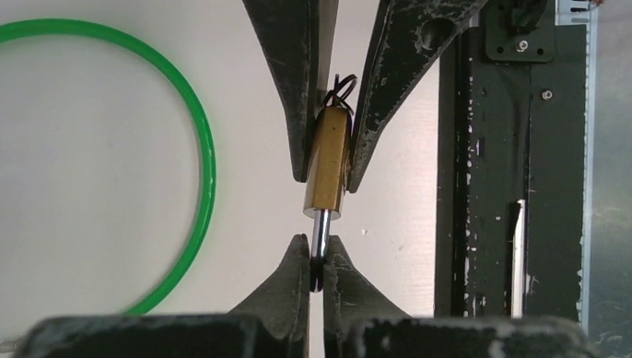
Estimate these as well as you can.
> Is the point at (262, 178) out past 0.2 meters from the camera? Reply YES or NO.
YES
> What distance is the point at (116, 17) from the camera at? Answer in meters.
I'd say 0.367 meters.
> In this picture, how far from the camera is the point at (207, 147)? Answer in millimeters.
I'd estimate 363 millimeters.
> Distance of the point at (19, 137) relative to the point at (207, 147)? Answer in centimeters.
It's about 17.0 centimeters.
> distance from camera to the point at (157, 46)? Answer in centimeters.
It's 36.9 centimeters away.
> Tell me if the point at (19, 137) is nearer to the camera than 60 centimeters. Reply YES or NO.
YES
